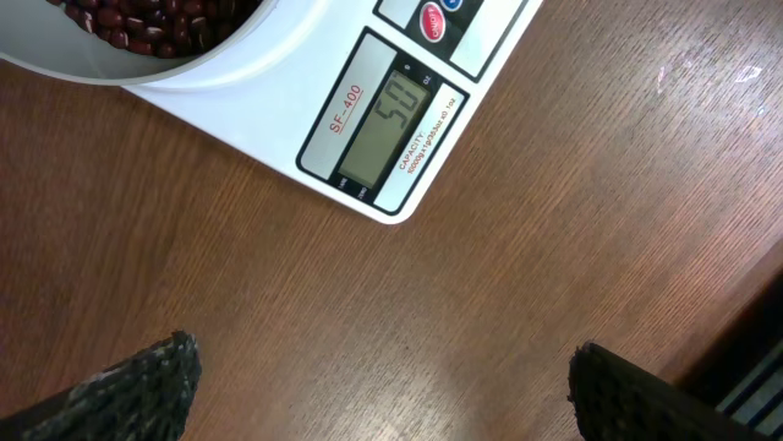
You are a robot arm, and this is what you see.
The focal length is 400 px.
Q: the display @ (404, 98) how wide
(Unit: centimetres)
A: 1.8 cm
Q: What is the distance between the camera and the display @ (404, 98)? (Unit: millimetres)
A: It's about 179 mm away.
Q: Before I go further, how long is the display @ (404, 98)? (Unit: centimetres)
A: That's around 5.2 cm.
